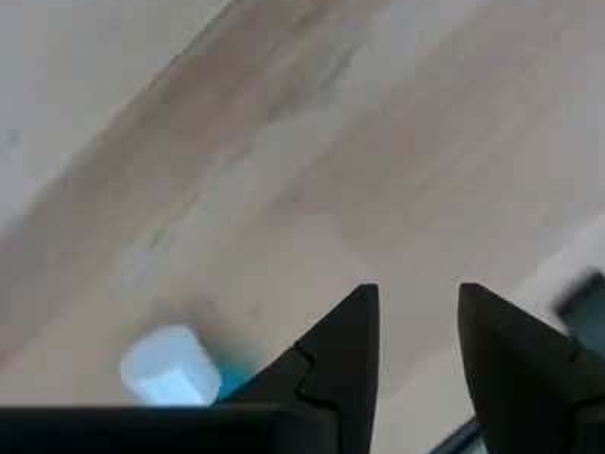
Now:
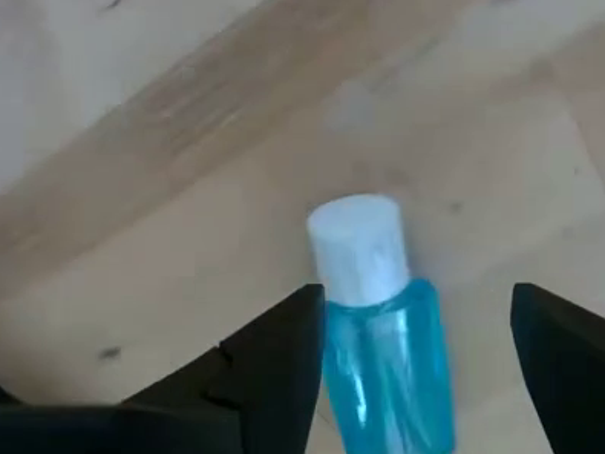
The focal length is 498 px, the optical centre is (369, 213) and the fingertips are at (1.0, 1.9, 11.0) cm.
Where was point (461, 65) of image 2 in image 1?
[220, 214]
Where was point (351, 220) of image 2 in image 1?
[157, 354]
